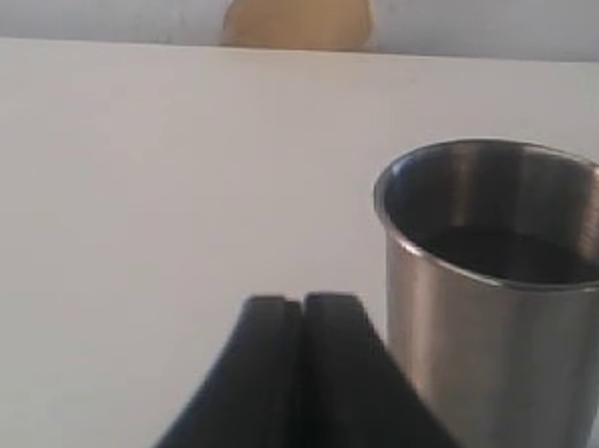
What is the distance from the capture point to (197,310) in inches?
17.90

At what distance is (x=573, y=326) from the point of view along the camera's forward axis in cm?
29.2

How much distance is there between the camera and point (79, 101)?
2.077ft

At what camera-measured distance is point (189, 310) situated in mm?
454

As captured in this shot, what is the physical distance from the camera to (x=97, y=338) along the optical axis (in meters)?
0.433

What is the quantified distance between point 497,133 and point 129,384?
316 millimetres

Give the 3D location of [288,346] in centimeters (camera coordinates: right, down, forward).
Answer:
(-0.1, 1.2, 10.2)

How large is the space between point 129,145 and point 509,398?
33.7 cm

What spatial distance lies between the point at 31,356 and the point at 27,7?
1.200ft

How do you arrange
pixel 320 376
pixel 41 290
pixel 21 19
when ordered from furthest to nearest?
1. pixel 21 19
2. pixel 41 290
3. pixel 320 376

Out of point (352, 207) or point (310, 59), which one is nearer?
point (352, 207)

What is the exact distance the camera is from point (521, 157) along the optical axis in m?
0.344

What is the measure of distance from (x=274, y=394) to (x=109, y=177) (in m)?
0.472

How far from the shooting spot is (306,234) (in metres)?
0.513

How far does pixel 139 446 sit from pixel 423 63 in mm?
423

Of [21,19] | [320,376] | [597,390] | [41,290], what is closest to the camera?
[320,376]

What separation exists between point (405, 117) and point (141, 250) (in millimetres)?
223

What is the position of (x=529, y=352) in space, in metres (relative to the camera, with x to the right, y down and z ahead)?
(0.066, 0.036, 0.296)

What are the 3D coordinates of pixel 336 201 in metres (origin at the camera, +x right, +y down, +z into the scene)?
(0.020, -0.012, 0.543)

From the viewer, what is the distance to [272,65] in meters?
0.705

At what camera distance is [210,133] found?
1.984 feet

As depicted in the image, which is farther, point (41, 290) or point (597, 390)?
point (41, 290)
